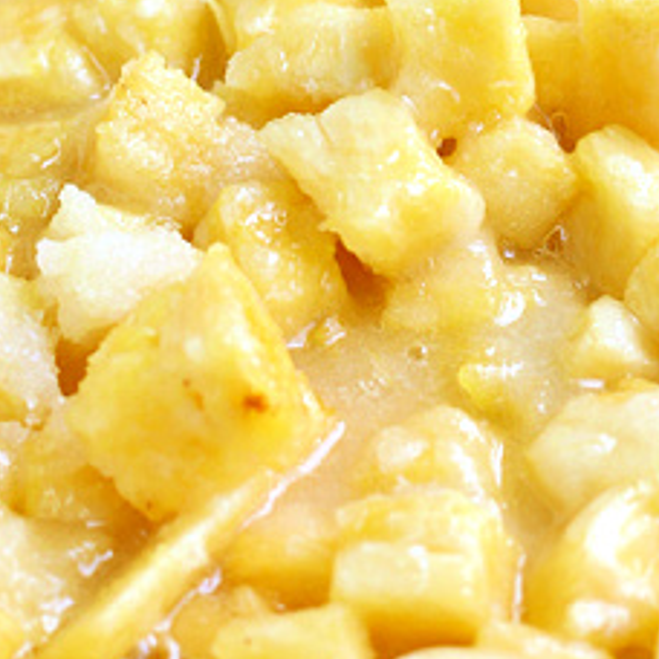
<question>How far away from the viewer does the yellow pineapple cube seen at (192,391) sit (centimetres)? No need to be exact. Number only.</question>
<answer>50</answer>
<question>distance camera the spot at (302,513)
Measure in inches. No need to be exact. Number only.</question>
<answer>20</answer>
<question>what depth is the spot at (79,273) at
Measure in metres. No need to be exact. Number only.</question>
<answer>0.52</answer>
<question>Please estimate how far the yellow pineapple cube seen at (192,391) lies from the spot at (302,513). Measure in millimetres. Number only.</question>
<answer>26</answer>
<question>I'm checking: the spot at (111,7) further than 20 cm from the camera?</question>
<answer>yes</answer>
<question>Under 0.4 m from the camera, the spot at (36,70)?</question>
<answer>no</answer>
